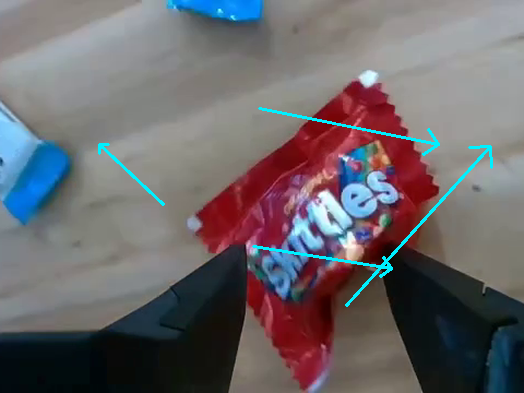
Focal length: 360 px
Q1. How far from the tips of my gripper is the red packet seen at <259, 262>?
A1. 0.8 inches

